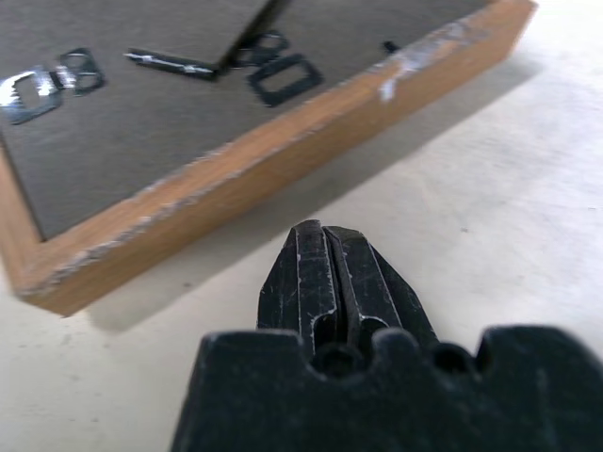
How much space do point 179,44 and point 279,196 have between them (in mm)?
63

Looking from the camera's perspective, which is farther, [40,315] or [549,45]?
[549,45]

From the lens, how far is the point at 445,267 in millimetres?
111

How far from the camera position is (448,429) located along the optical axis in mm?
44

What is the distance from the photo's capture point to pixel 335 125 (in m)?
0.11

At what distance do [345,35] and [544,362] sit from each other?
111 millimetres

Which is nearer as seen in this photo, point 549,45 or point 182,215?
point 182,215

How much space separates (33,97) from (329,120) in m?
0.10

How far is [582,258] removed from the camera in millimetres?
113

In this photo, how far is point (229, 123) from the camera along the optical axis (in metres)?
0.12

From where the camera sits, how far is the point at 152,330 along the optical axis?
0.11 metres

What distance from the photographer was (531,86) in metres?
0.14

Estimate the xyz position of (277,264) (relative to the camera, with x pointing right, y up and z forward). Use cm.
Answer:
(-0.5, -1.1, 10.1)

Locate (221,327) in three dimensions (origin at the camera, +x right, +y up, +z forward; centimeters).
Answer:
(-2.1, -2.9, 10.6)

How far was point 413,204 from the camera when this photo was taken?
122 millimetres

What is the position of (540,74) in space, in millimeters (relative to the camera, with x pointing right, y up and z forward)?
(95, 59, 143)

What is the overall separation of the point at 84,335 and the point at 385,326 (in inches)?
3.50

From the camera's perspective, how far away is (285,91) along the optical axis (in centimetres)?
11.9

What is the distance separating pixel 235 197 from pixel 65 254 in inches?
1.93

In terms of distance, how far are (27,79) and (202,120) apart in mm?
64
